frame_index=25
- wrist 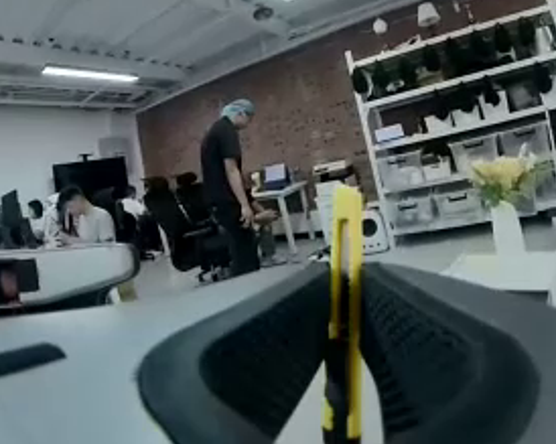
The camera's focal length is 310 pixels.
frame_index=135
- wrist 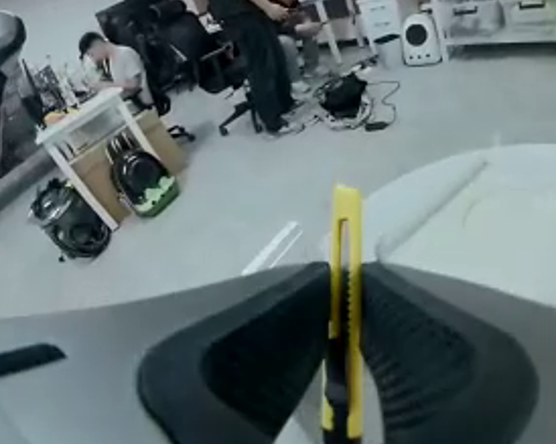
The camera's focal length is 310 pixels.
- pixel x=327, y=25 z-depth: 2.4 m.
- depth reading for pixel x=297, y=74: 2.5 m.
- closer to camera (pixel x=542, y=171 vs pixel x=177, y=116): Pixel x=542, y=171.
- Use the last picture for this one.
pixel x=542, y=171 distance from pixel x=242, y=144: 2.2 m.
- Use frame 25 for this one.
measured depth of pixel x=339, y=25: 3.0 m.
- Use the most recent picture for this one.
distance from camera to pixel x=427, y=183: 0.4 m.
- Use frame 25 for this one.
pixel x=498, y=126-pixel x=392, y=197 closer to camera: Pixel x=498, y=126.
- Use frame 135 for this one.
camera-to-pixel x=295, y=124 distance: 2.1 m.
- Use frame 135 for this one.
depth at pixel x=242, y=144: 2.2 m.
